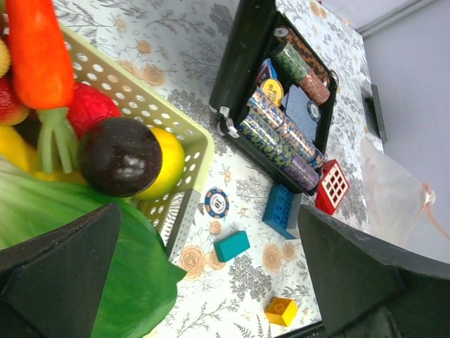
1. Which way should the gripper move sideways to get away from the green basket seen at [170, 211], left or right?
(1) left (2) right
2
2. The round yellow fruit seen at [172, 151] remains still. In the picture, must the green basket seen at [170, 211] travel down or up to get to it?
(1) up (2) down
1
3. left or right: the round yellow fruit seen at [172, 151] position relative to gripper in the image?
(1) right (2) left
2
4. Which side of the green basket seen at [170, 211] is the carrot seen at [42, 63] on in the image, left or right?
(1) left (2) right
1
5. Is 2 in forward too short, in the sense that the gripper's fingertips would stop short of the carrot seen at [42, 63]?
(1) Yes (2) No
1
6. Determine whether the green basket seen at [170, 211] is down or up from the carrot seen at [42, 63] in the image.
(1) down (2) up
1
